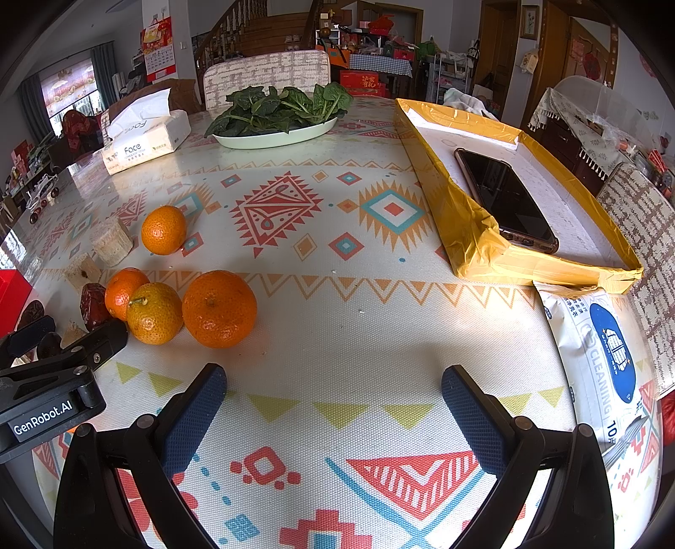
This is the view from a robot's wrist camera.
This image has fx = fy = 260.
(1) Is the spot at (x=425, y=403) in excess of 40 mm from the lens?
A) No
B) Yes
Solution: B) Yes
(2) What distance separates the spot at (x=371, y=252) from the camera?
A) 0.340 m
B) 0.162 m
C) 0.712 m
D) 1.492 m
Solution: B) 0.162 m
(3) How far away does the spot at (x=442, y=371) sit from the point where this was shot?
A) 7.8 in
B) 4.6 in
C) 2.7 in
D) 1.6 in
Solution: B) 4.6 in
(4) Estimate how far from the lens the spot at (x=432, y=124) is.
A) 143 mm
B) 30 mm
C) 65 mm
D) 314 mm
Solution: D) 314 mm
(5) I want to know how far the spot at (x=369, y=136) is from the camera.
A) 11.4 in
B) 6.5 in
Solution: A) 11.4 in
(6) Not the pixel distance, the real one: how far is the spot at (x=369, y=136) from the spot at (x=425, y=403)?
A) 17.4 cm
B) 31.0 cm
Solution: B) 31.0 cm
